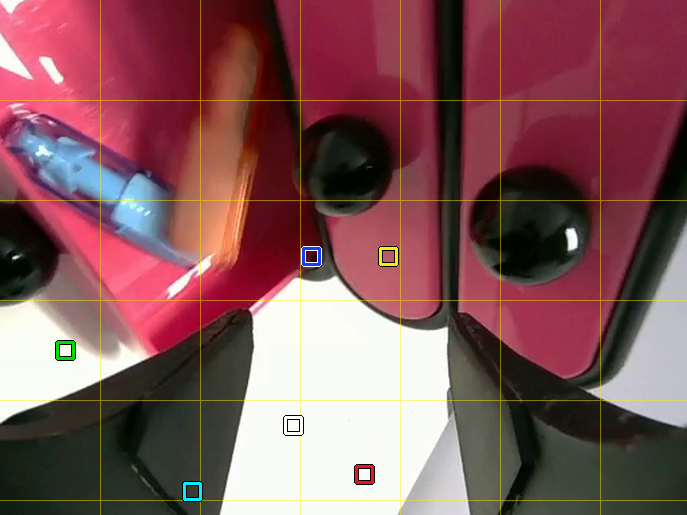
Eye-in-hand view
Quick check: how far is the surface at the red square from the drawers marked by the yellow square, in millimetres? ~456 mm
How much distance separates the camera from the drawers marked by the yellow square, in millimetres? ~199 mm
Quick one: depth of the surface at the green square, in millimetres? ~213 mm
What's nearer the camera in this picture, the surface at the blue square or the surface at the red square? the surface at the blue square
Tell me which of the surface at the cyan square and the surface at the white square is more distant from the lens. the surface at the white square
